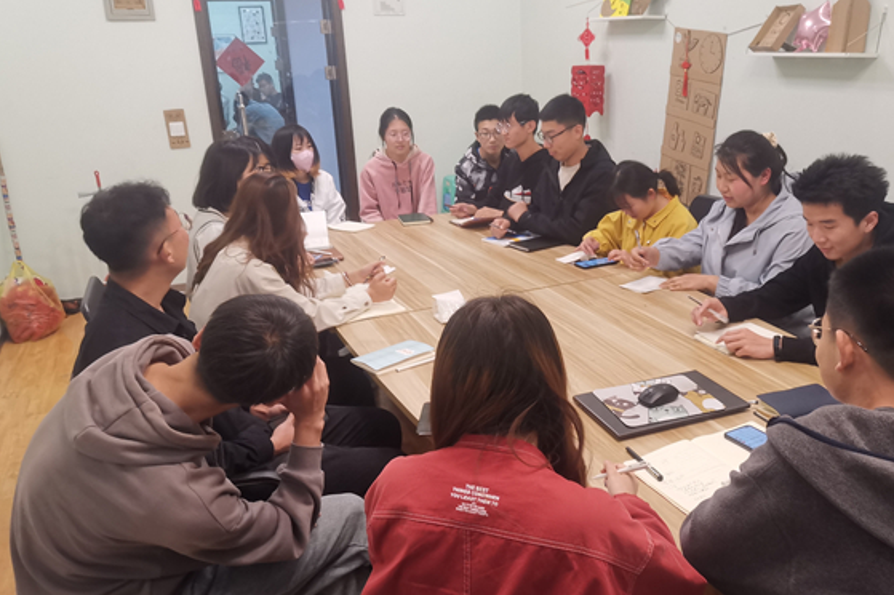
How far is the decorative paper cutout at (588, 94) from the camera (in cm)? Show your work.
Edge pixels: (587, 64), (587, 116)
True size ≈ 31.7 cm
Size in the image = 116 - 64 = 52 px
Focal length ≈ 800 px
Distance = focal length * true size / size in the image = 800 * 31.7 / 52 = 487.7 cm
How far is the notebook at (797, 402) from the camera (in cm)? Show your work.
Edge pixels: (765, 409), (832, 396)
True size ≈ 16.2 cm
Size in the image = sqrt((832 - 765)^2 + (409 - 396)^2) = 68 px
Distance = focal length * true size / size in the image = 800 * 16.2 / 68 = 190.6 cm
